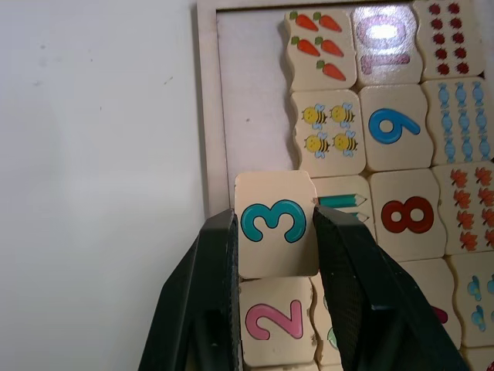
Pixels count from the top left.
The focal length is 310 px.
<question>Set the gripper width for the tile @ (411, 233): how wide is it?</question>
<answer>2.6 centimeters</answer>
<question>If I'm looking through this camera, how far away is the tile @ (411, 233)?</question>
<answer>11.9 centimeters</answer>
